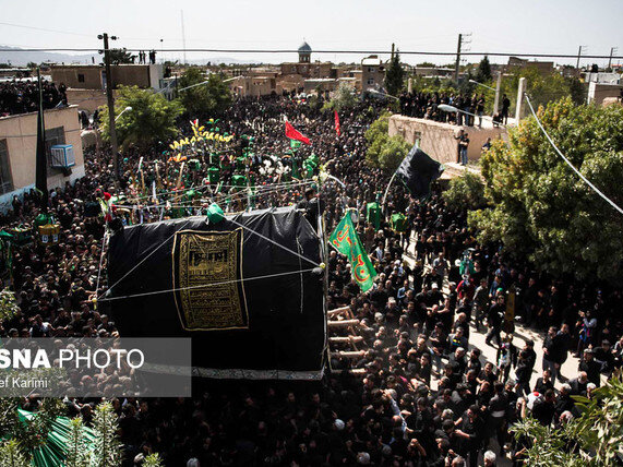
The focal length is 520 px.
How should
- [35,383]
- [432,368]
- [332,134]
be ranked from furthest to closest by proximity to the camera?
[332,134] > [432,368] > [35,383]

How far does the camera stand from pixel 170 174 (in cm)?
2274

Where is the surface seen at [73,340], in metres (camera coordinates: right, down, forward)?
(-4.46, 2.01, 9.59)

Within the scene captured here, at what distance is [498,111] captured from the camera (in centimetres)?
2506

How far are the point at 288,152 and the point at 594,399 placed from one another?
2102 cm

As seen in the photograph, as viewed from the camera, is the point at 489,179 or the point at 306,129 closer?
the point at 489,179

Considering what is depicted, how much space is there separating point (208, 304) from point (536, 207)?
8327 mm

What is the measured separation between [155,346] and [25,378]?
395cm

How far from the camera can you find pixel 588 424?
13.0 feet

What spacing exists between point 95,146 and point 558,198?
32.5 metres

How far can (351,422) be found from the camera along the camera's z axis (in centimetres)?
743

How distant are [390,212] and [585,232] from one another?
305 inches

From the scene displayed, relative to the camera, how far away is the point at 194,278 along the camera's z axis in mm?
8627

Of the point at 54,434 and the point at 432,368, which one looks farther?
the point at 432,368

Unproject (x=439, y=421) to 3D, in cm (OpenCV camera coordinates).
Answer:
(188, 278, 770)

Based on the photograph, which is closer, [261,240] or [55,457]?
[55,457]

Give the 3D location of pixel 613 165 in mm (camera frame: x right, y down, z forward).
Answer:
(6655, -1503, 11609)

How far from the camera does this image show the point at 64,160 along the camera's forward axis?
26227 millimetres

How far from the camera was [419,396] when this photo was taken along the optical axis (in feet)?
25.9

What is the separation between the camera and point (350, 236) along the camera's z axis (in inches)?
418

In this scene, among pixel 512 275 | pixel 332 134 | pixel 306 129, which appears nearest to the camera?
pixel 512 275

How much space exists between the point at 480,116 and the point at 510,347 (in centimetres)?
1629

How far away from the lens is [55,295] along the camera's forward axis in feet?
37.0
